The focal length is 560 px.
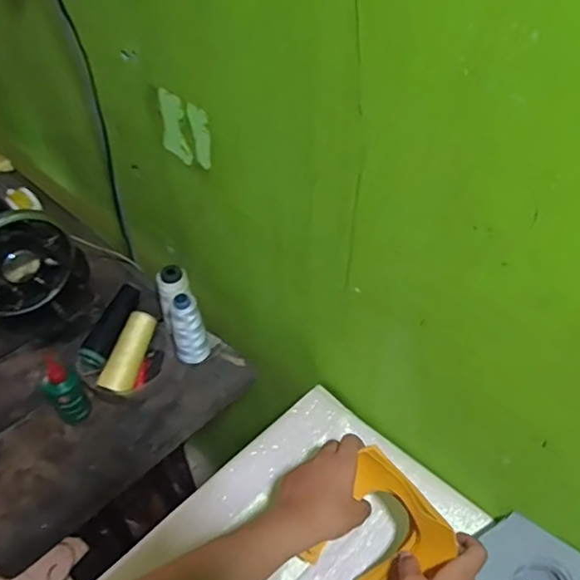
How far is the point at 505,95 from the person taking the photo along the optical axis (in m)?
0.361

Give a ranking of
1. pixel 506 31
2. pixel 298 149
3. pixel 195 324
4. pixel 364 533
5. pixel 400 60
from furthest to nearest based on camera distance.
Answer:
pixel 195 324 > pixel 364 533 > pixel 298 149 > pixel 400 60 > pixel 506 31

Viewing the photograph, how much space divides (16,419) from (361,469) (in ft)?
1.517

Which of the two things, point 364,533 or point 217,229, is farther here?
point 217,229

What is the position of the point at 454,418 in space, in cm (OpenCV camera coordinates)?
(17.6, 13.8, 58.6)

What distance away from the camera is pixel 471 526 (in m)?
0.604

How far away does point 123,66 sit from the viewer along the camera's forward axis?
2.299ft

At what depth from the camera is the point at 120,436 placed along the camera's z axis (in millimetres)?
690

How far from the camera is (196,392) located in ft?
2.432

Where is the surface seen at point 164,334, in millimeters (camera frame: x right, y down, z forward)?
(-175, 63, 767)

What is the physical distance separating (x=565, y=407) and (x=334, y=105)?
31.6cm

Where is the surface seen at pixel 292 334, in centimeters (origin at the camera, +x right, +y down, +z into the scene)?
(0.2, 6.0, 73.6)

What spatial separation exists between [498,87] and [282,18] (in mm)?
201

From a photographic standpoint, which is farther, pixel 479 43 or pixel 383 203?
pixel 383 203

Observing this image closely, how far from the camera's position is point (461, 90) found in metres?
0.377

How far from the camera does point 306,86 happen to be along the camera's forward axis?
48.7 cm

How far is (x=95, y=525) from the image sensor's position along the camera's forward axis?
3.858 feet

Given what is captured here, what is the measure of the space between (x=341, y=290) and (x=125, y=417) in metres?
0.335

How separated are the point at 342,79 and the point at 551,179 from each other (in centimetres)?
17.6

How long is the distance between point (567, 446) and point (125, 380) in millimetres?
508

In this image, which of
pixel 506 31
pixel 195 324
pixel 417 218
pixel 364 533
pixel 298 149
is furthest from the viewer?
pixel 195 324

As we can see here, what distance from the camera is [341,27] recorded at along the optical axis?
42.4cm
